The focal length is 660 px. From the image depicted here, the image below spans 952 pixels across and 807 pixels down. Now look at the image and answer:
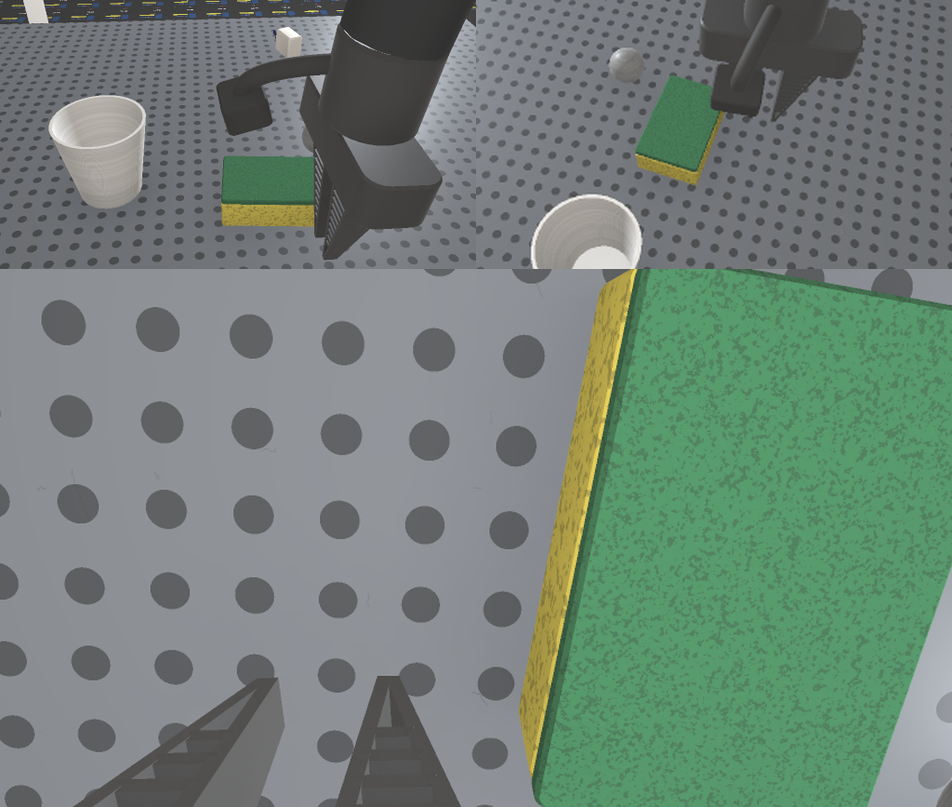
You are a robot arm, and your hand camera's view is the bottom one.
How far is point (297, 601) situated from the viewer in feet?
0.50

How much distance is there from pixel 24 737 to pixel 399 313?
136 mm

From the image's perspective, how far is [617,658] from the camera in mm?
121

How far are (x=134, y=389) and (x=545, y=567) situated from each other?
0.321ft

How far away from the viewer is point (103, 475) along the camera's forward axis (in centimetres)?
14.5

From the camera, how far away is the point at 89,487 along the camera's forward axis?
0.15 meters

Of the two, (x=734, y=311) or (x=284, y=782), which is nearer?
(x=734, y=311)

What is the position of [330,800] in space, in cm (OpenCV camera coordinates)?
(-3.7, 6.7, 16.7)

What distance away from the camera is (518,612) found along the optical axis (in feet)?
0.51

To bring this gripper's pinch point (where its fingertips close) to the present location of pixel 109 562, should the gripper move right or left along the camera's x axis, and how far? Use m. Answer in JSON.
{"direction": "left", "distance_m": 0.054}

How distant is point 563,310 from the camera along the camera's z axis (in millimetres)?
139

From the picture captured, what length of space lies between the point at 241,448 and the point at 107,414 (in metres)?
0.03

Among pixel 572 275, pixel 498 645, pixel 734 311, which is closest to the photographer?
pixel 734 311

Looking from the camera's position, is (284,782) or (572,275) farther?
(284,782)

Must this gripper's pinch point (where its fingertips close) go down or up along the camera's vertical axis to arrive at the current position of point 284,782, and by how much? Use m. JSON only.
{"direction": "down", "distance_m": 0.028}

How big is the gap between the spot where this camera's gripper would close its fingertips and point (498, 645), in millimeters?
43

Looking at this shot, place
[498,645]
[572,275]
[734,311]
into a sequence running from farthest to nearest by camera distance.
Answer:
1. [498,645]
2. [572,275]
3. [734,311]

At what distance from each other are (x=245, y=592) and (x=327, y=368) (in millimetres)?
55

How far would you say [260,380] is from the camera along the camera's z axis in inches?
5.56

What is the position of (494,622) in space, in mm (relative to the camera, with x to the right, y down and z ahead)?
(4, 20, 156)

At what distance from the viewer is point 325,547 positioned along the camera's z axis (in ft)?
0.49

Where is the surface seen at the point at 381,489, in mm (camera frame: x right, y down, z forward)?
(-21, -11, 148)

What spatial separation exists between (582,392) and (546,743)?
72mm

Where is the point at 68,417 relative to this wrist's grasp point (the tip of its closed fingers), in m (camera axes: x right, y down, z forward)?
(-0.058, -0.060, 0.007)

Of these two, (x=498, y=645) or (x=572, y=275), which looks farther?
(x=498, y=645)

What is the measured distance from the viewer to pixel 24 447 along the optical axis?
0.14m

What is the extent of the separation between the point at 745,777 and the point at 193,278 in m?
0.15
